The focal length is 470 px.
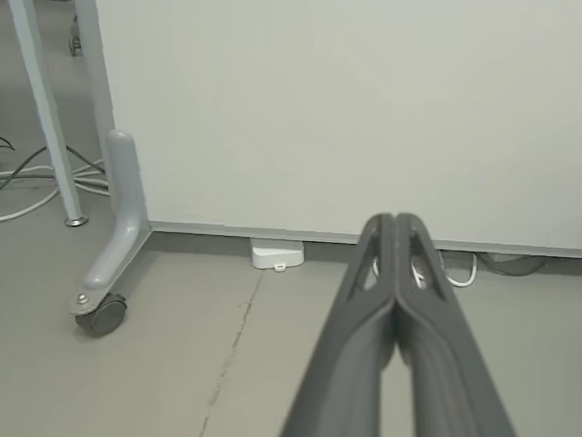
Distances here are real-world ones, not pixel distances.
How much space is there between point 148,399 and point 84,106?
121.9cm

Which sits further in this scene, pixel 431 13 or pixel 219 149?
pixel 219 149

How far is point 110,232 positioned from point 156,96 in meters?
0.348

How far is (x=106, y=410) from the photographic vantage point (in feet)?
2.193

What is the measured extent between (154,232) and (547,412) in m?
0.765

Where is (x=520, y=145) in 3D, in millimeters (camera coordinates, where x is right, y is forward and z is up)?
(366, 690, 117)

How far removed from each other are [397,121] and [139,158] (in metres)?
0.417

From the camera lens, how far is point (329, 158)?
2.492ft

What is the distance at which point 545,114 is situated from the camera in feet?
2.147

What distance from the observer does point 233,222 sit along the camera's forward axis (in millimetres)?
859

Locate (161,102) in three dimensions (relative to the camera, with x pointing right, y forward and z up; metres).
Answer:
(-0.188, 0.756, 0.175)

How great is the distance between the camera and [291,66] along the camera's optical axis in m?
0.689

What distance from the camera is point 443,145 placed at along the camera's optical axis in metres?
0.713

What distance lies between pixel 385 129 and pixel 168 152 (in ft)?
1.139

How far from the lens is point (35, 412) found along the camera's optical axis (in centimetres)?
67.2

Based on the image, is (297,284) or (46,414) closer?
(46,414)

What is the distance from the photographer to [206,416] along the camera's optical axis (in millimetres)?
650

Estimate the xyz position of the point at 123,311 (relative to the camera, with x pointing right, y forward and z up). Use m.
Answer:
(-0.245, 0.789, -0.139)

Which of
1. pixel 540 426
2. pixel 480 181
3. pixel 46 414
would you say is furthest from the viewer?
pixel 480 181

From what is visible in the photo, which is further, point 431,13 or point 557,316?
point 557,316

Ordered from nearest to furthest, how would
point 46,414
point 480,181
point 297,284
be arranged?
point 46,414, point 480,181, point 297,284

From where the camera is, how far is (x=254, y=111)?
738 millimetres

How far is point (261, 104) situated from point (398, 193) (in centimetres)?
26.2
